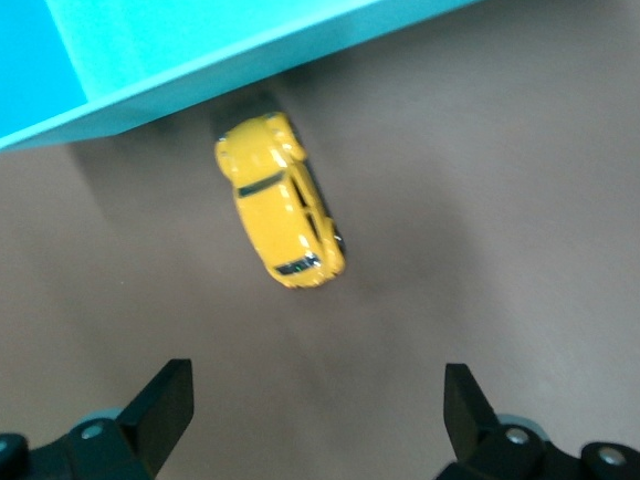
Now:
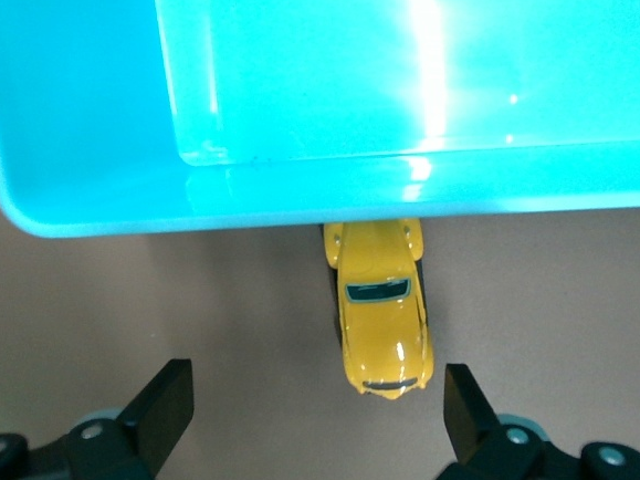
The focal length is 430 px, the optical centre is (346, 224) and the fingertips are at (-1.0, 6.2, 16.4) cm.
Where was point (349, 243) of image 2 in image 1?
[234, 154]
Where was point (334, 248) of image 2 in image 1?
[224, 163]
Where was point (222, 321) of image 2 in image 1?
[169, 257]
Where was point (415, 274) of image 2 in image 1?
[290, 166]
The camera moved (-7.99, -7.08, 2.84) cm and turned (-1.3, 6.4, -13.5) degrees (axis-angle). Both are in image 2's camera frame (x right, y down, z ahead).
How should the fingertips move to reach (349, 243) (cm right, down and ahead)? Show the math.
In image 1: (234, 154)
Lens distortion: small
Corrected for the turn = (234, 154) rotated by (1.3, -6.4, 13.5) degrees = (202, 110)
Parallax in x = 202 - 349 = -147 px
Pixels from centre = 202 - 346 = -144 px
Depth = (focal length * move right - pixels from centre * move ahead) / parallax = (430 * (-7.99) - (-144) * 2.84) / (-147) = (-3435.7 - (-408.96)) / (-147) = -3026.74 / (-147) = 20.6 cm
Right of the camera = (x - centre x) * depth / focal length = (349 - 346) * 20.6 / 430 = 0.1 cm
Down from the camera = (y - centre y) * depth / focal length = (243 - 224) * 20.6 / 430 = 0.9 cm
From the fingertips = (right, down, depth) - fingertips = (0.1, 0.9, 20.6) - (-1.0, 6.2, 16.4) = (1.1, -5.3, 4.2) cm
Between the fingers? no
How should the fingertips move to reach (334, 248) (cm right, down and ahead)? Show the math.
In image 1: (224, 163)
Lens distortion: small
Corrected for the turn = (224, 163) rotated by (1.3, -6.4, 13.5) degrees = (190, 117)
Parallax in x = 190 - 334 = -144 px
Pixels from centre = 190 - 346 = -156 px
Depth = (focal length * move right - pixels from centre * move ahead) / parallax = (430 * (-7.99) - (-156) * 2.84) / (-144) = (-3435.7 - (-443.04)) / (-144) = -2992.66 / (-144) = 20.8 cm
Right of the camera = (x - centre x) * depth / focal length = (334 - 346) * 20.8 / 430 = -0.6 cm
Down from the camera = (y - centre y) * depth / focal length = (248 - 224) * 20.8 / 430 = 1.2 cm
From the fingertips = (right, down, depth) - fingertips = (-0.6, 1.2, 20.8) - (-1.0, 6.2, 16.4) = (0.4, -5.0, 4.4) cm
Between the fingers? no
